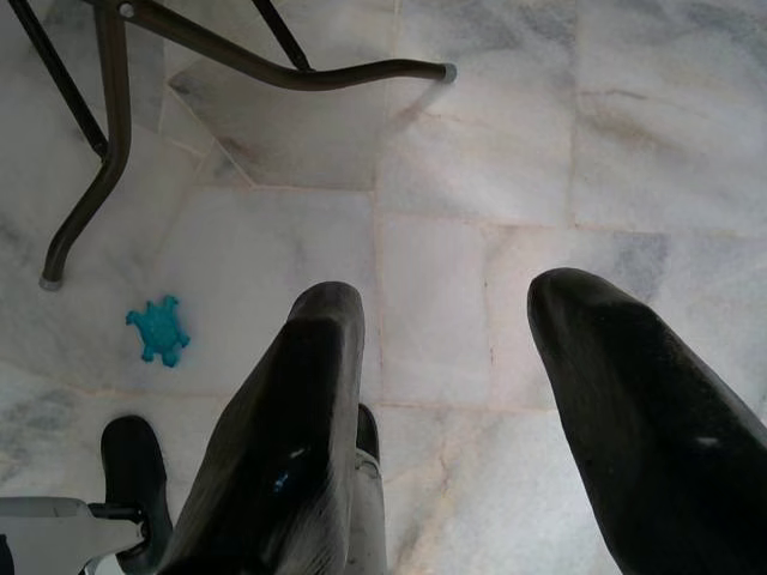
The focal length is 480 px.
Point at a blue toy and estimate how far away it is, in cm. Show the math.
Pixel: (157, 332)
Opposite edges: (149, 302), (170, 366)
Apparent span = sqrt((170 - 149)**2 + (366 - 302)**2) = 67 px
Actual span ~ 9.2 cm
Distance = focal length * actual span / apparent span = 480 * 9.2 / 67 = 65.9 cm
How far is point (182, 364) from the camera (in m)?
0.643
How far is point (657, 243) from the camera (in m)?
0.681
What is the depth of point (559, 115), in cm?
70.3
